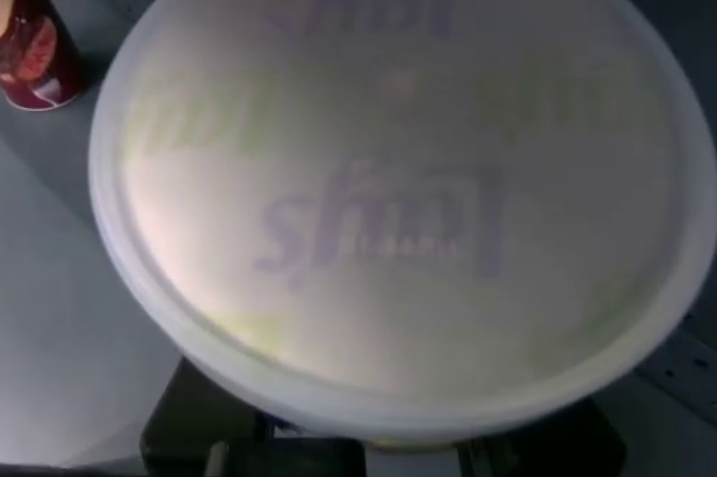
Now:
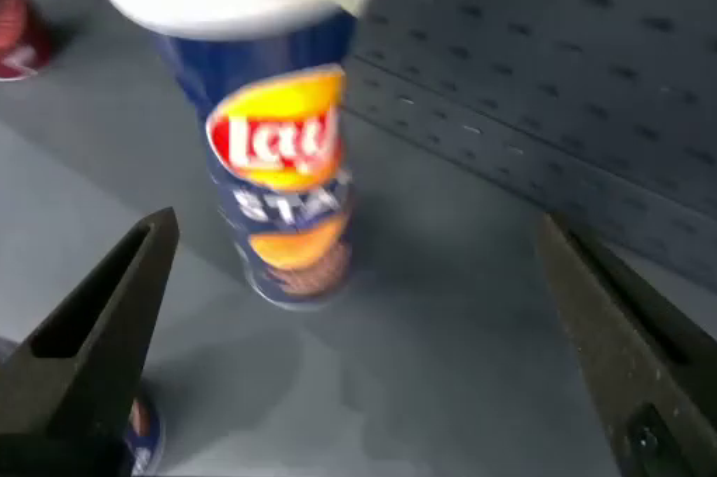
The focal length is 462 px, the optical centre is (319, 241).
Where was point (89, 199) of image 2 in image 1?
[88, 255]
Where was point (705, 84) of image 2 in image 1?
out of view
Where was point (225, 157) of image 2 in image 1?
moved
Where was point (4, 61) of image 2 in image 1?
[28, 91]
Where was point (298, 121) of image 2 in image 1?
moved
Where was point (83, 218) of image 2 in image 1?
[78, 275]
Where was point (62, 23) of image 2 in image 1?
[96, 54]
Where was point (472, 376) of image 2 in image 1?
out of view
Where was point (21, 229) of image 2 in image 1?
[11, 279]
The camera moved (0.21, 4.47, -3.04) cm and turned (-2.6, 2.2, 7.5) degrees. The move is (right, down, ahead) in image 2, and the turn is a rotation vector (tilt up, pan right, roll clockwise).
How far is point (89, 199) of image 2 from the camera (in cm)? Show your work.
In image 1: (88, 255)
Lens distortion: small
Corrected for the turn = (88, 255) rotated by (2.6, -2.2, -7.5) degrees = (68, 266)
Disparity in y = 266 − 199 = 67 px
Pixels from centre = 266 − 241 = 25 px
Depth = (focal length × move down − pixels from centre × move ahead) ÷ disparity = (462 × 4.47 − 25 × (-3.04)) ÷ 67 = (2065.14 − (-76)) ÷ 67 = 2141.14 ÷ 67 = 32.0 cm
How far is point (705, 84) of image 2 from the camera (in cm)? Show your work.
In image 1: out of view, so can't triangulate
Estimated depth ≈ 20.0 cm
